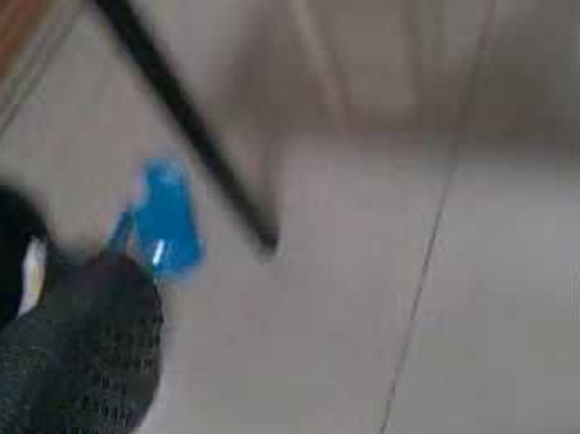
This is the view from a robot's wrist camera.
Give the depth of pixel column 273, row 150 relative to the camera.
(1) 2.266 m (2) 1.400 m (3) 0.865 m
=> (3)
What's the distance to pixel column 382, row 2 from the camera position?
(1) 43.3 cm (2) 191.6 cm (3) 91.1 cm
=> (3)
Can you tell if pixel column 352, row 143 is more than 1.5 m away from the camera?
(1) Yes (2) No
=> (2)
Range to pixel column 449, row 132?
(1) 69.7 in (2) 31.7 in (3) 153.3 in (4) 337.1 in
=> (2)
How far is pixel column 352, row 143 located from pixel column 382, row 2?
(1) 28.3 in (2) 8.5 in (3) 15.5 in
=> (2)
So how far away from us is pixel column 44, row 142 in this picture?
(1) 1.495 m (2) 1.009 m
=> (2)
